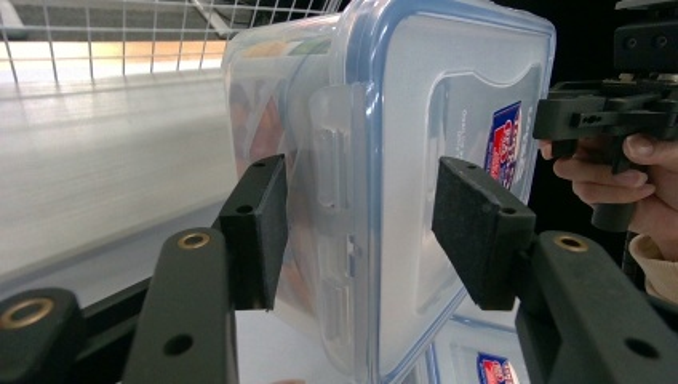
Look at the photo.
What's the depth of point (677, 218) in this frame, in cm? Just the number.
26.1

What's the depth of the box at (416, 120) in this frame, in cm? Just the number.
11.1

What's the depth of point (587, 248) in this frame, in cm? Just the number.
7.1

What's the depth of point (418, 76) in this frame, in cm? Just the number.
10.5

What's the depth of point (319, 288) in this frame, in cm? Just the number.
12.3

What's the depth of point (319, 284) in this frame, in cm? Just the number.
12.2

